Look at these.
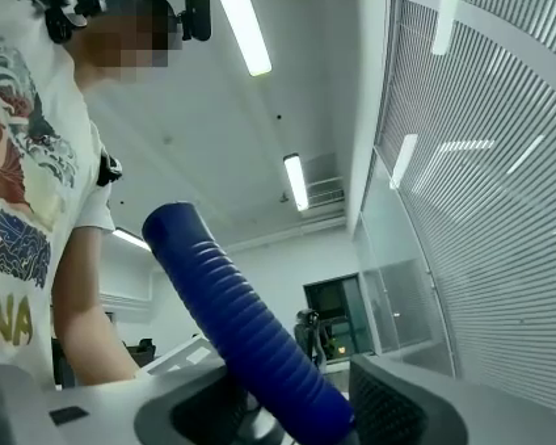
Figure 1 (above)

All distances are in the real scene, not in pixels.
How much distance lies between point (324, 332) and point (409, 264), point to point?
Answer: Roughly 2.99 meters.
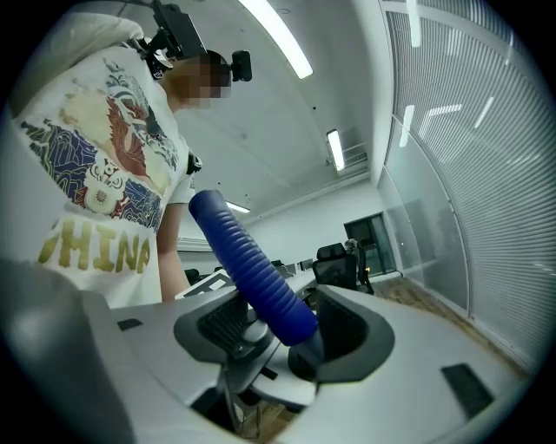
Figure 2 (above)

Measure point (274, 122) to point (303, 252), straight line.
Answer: It's about 3.68 meters.
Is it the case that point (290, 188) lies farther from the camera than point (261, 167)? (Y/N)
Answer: Y
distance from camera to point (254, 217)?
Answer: Approximately 5.14 meters.
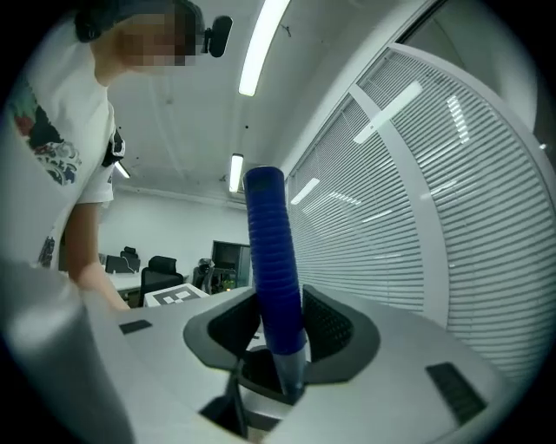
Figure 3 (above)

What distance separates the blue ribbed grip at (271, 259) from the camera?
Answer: About 0.09 meters from the camera.
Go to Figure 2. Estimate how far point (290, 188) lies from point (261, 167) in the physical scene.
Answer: Roughly 1.44 meters in a straight line.
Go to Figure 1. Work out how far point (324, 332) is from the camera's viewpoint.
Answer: 3.69 meters from the camera.
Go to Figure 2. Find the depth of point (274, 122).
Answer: Approximately 2.29 meters.
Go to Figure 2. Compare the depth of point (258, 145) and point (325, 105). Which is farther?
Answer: I think point (258, 145).
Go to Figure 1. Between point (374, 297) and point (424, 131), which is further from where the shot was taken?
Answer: Point (374, 297), I'd say.
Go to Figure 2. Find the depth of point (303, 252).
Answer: Maybe 4.20 meters.
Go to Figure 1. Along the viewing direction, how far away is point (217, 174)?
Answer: Roughly 3.45 meters.
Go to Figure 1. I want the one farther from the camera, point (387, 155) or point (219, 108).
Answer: Point (219, 108), I'd say.
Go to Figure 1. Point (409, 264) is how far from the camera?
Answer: Around 1.46 meters.
